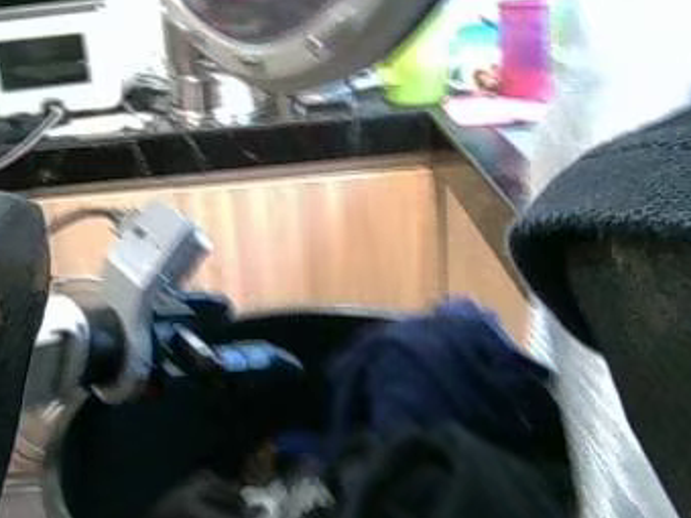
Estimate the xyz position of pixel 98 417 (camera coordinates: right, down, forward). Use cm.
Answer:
(-14.3, 9.2, 46.7)

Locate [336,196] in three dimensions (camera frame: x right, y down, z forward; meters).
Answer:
(-0.013, -0.081, 1.062)

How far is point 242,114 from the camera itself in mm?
1061

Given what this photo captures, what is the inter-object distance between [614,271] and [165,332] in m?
0.40

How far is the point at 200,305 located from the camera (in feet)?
1.57

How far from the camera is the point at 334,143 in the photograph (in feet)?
3.43

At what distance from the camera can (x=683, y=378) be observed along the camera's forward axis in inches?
3.17

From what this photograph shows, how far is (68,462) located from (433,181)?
2.215ft

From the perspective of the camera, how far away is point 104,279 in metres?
0.45

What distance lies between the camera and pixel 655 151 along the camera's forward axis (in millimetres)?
91

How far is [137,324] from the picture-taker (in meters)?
0.44

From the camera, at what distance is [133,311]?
0.44 m

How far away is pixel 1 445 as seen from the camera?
7.8 centimetres

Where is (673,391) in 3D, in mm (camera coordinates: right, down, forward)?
(31, 13, 83)
